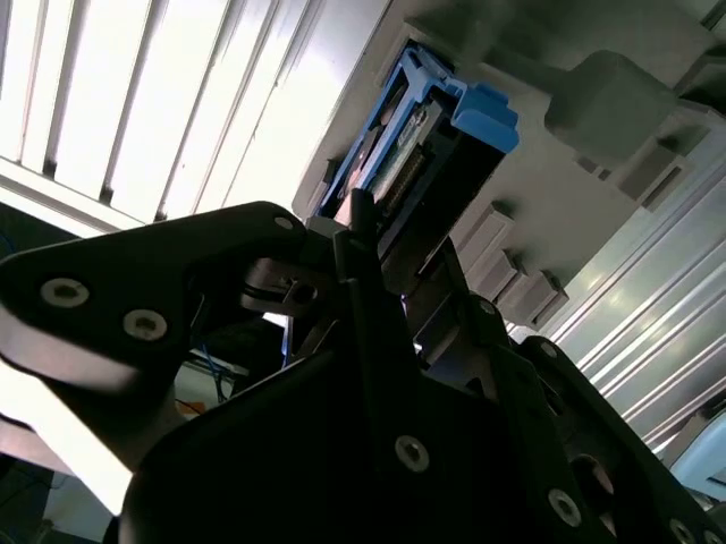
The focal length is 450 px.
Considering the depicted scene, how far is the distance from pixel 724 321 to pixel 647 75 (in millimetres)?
312

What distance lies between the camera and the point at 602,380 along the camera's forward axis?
15.33 inches

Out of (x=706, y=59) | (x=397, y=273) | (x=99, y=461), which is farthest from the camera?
(x=706, y=59)

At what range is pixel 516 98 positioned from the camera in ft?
0.874

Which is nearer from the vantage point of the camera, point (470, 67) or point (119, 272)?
point (119, 272)

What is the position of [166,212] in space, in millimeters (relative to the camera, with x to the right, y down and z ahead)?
(-141, -41, 323)

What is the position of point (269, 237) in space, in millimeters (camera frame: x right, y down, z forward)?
(-21, -7, 103)

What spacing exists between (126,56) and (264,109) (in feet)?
0.287

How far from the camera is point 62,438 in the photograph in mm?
68

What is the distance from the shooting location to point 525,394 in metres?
0.090

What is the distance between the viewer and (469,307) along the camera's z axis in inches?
4.72

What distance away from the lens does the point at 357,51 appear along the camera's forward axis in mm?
264

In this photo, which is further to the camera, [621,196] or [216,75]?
[621,196]

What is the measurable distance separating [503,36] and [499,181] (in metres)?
0.085

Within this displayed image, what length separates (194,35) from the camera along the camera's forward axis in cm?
26.3

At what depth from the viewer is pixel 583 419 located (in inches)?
4.07

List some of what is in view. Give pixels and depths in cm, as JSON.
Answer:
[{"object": "disk", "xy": [414, 136], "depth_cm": 14.2}]

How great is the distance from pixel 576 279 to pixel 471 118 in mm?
261
